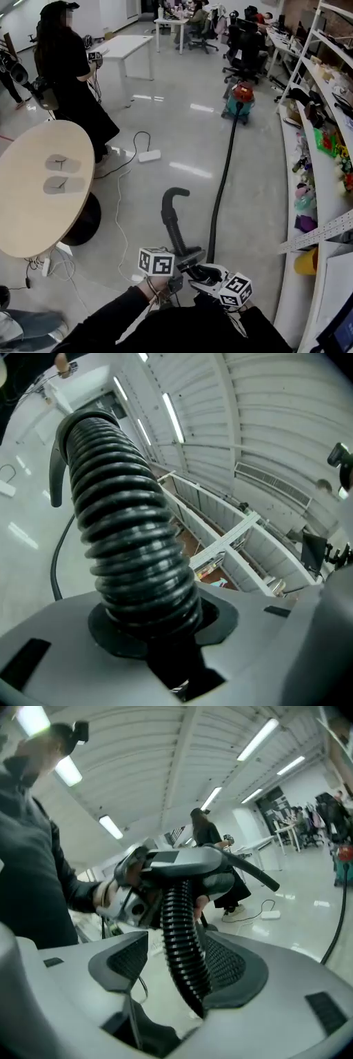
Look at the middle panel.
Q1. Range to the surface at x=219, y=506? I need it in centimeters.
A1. Looks like 149 cm.

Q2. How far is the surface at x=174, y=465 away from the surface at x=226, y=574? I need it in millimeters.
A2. Roughly 4474 mm.

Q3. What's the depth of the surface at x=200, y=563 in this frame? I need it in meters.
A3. Around 0.95 m.

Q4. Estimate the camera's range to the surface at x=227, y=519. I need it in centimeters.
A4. Roughly 147 cm.

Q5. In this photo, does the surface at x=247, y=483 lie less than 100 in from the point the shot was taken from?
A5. Yes.

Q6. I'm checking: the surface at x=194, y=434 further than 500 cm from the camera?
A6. No.

